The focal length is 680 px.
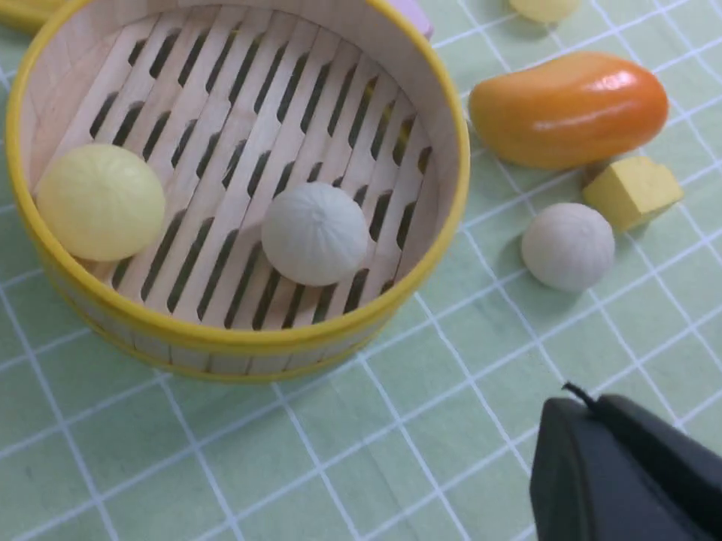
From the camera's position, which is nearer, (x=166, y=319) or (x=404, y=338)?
(x=166, y=319)

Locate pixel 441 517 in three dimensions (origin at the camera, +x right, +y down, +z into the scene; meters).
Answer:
(0.039, 0.121, 0.335)

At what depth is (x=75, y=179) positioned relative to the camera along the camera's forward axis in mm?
293

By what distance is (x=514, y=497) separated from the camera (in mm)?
348

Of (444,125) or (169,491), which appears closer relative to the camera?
(169,491)

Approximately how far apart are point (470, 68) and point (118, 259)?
27.2 centimetres

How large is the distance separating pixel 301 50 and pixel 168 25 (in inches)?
2.98

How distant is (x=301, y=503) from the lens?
32.1cm

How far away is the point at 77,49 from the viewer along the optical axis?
0.336m

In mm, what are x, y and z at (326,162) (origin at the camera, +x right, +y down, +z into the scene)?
(-19, -59, 371)

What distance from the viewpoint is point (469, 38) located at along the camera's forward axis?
0.471m

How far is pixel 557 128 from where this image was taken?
1.299ft

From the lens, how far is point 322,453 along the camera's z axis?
1.092ft

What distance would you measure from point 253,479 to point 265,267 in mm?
103

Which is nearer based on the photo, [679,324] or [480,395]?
[480,395]

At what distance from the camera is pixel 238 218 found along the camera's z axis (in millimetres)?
346

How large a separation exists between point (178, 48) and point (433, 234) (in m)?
0.175

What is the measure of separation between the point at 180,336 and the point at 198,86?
0.158 metres

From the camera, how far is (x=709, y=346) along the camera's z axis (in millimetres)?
415

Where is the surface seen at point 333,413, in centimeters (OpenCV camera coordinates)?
(-1.4, 7.3, 34.2)

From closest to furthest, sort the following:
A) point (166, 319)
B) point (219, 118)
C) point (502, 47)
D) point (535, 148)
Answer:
point (166, 319), point (219, 118), point (535, 148), point (502, 47)

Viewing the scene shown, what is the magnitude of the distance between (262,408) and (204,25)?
216 mm

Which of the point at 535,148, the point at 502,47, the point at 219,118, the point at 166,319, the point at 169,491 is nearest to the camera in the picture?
the point at 166,319
